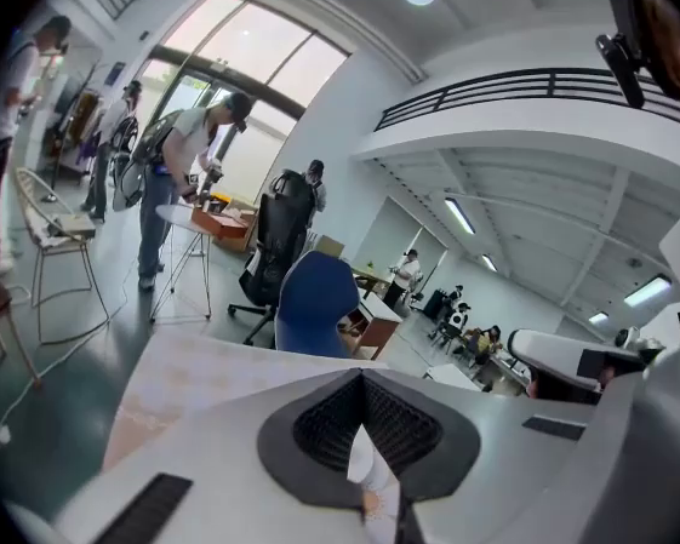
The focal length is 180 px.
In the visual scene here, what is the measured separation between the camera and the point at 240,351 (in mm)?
336

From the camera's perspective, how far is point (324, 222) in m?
3.514

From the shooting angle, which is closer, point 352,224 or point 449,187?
point 449,187

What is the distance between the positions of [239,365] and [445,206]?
166.16 inches

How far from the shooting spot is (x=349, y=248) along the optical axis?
3959 millimetres

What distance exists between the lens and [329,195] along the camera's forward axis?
3.337 metres

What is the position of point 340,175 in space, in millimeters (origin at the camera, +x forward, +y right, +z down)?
(3240, -23, -1832)

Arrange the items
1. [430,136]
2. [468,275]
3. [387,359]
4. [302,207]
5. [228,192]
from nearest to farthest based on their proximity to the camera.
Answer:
1. [302,207]
2. [430,136]
3. [387,359]
4. [228,192]
5. [468,275]

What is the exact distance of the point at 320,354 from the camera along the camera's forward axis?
0.827 meters

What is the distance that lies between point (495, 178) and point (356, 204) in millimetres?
2483

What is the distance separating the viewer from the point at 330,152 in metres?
3.011

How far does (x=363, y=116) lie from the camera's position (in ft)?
9.431

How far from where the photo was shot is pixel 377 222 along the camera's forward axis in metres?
3.982

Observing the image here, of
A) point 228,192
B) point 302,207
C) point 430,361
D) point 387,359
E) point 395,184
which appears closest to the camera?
point 302,207

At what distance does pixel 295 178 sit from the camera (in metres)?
0.907

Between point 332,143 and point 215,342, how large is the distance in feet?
11.848

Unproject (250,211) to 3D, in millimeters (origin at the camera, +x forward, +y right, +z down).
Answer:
(2553, -1340, -903)

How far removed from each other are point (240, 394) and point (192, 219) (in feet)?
3.308

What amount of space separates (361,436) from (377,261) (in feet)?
14.051

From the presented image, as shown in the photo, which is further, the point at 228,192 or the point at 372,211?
the point at 372,211

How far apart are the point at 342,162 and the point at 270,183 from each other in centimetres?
273.7

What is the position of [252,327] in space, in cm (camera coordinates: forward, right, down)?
(130.2, -67.0, 41.8)

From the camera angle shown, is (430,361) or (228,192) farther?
(228,192)
